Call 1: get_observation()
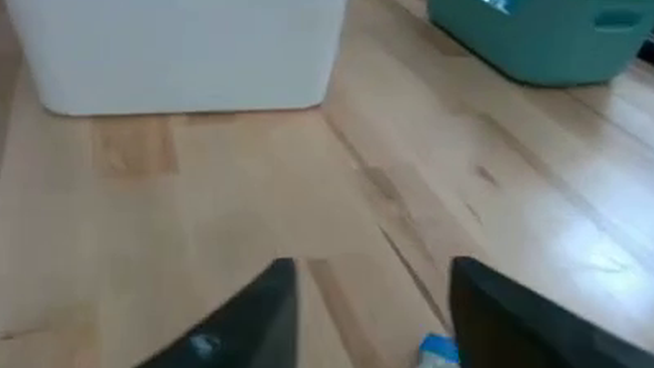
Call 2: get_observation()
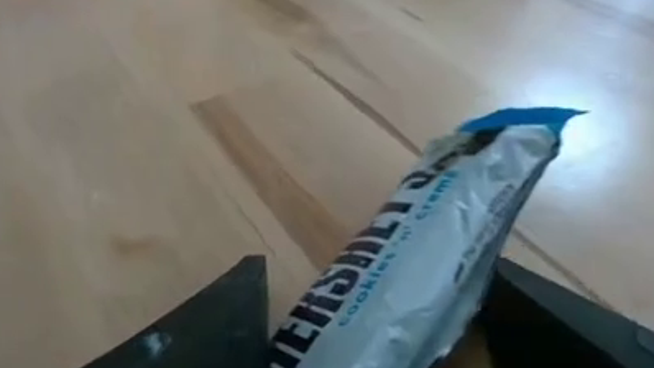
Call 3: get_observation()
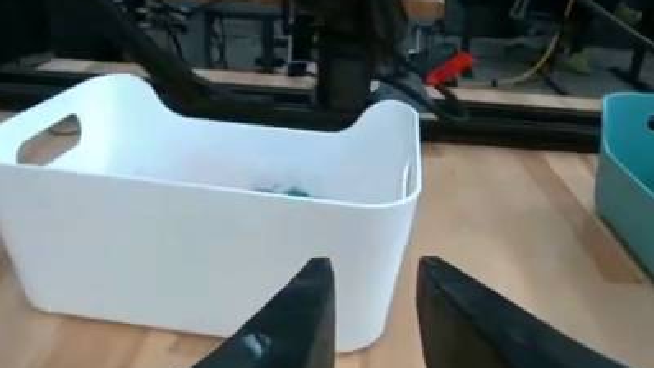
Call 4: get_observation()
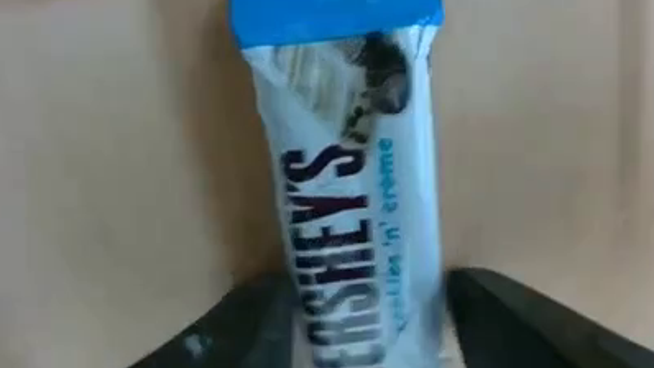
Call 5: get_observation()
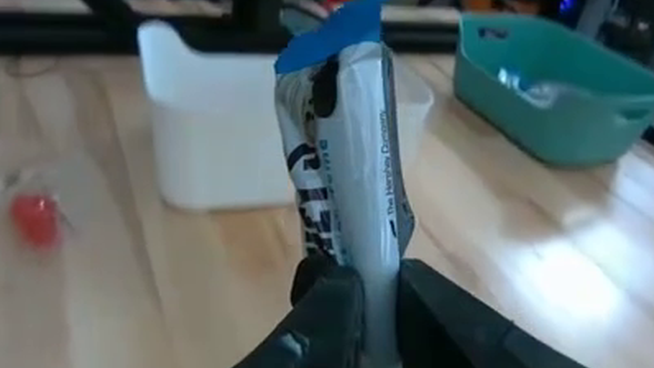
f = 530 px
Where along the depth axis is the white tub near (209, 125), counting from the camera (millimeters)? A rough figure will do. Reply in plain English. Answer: 320 millimetres.
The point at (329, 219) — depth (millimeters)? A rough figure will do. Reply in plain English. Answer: Depth: 104 millimetres.
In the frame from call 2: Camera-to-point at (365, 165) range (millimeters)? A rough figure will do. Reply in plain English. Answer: I'd say 125 millimetres.
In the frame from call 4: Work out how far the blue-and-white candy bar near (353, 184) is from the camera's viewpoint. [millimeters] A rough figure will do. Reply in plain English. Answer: Its depth is about 84 millimetres.
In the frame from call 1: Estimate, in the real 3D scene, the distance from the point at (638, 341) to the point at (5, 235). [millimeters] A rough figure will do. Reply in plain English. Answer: About 279 millimetres apart.
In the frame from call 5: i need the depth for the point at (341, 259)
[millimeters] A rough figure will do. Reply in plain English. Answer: It's 102 millimetres away.
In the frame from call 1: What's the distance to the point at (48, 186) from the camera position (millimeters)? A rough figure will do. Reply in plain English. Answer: It's roughly 268 millimetres from the lens.
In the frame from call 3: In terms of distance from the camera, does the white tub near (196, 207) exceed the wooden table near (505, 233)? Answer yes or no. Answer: No.
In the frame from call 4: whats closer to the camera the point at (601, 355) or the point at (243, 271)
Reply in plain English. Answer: Going with the point at (601, 355).
